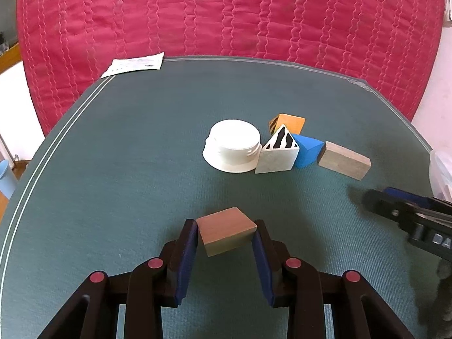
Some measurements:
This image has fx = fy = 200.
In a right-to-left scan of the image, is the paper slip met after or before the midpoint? after
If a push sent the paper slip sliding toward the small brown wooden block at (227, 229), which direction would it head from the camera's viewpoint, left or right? right
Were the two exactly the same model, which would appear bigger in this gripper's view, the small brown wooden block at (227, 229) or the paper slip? the small brown wooden block
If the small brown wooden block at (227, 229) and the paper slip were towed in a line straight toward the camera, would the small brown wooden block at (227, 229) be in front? yes
